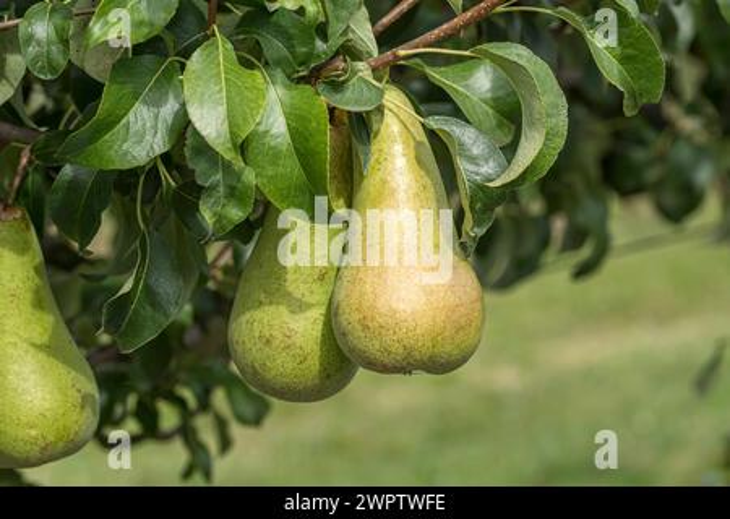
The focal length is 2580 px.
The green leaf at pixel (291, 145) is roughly 1.4 inches across.
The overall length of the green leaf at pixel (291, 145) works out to 2.4 inches.
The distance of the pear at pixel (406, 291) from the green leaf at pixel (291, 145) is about 3.3 inches.
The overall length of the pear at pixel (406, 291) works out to 5.1 inches.
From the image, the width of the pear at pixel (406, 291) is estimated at 2.2 inches.
